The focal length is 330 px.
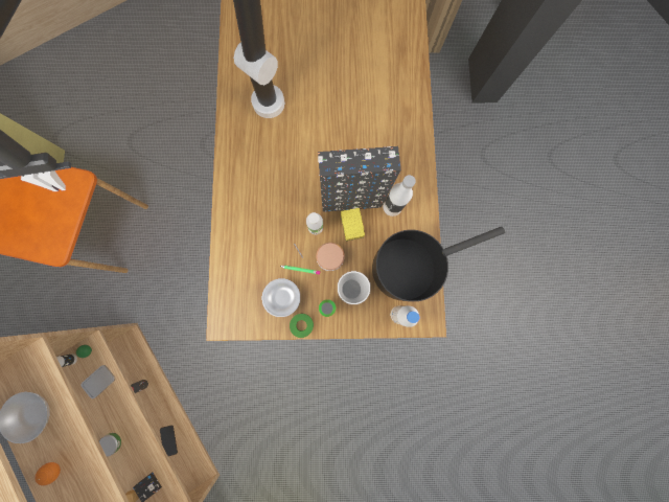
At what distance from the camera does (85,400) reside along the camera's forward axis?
1477mm

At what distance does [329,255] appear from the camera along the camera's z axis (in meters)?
1.002

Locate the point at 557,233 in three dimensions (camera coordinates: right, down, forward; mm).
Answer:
(1296, -100, 1945)

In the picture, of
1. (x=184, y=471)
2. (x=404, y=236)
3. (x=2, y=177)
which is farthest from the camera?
(x=184, y=471)

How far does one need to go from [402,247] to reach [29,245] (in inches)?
61.81

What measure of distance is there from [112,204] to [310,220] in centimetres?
159.2

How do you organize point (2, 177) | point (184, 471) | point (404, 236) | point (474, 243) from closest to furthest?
1. point (2, 177)
2. point (474, 243)
3. point (404, 236)
4. point (184, 471)

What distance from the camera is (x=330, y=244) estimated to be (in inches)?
39.66

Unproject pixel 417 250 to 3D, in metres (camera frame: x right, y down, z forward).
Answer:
(0.258, -0.002, 1.039)

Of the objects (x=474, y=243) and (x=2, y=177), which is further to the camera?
(x=474, y=243)

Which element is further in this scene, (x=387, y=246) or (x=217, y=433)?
(x=217, y=433)

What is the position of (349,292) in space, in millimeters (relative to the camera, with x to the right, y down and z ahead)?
(46, 125, 1017)

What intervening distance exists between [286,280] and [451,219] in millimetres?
1289

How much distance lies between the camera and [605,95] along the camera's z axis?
2.083 meters

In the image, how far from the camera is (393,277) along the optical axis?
102.5 centimetres

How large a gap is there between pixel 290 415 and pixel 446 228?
1.349 m

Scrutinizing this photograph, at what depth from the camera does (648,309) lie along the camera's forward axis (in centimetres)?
188.5

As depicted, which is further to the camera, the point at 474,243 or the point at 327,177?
the point at 474,243

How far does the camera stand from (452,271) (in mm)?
1904

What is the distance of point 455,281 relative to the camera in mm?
1895

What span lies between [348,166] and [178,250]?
147.9 centimetres

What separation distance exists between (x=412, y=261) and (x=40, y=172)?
901mm

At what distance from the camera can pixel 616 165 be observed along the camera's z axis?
2013 millimetres
